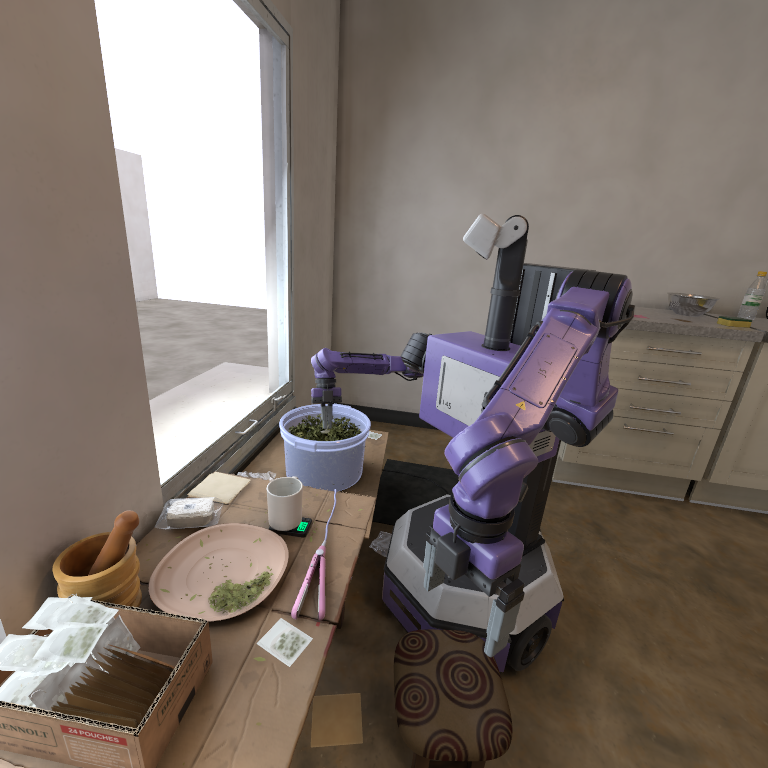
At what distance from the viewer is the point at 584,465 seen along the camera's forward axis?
1962 millimetres

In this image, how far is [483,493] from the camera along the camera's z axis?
0.403 meters

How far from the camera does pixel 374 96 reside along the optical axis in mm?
1973

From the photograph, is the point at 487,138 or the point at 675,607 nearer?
the point at 675,607

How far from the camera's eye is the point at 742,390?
5.532ft

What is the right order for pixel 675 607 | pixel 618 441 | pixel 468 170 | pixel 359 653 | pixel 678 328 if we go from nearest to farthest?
pixel 359 653 → pixel 675 607 → pixel 678 328 → pixel 618 441 → pixel 468 170

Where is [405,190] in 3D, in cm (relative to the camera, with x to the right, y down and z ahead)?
(11.1, -99.6, 208.5)

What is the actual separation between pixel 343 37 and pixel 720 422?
2435mm

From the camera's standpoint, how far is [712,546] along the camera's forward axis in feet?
5.382

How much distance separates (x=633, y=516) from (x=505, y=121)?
190.6cm

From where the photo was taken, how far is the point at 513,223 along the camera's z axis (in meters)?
0.864

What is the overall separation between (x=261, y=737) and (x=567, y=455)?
5.539 ft

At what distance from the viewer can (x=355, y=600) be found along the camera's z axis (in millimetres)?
1278

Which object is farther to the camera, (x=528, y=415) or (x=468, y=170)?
(x=468, y=170)

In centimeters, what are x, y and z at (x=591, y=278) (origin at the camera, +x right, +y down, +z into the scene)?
(29.5, -15.0, 57.6)

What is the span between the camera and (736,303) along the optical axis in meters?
1.995

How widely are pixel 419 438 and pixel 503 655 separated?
138.9cm

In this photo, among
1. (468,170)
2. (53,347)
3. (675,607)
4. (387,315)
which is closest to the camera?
(53,347)

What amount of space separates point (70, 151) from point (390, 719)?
1317mm

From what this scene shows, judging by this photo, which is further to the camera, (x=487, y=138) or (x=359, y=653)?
(x=487, y=138)

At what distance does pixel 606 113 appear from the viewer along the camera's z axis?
184.0cm

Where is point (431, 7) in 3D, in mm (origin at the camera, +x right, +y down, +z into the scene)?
(214, -1694, 1823)

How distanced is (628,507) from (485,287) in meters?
1.266
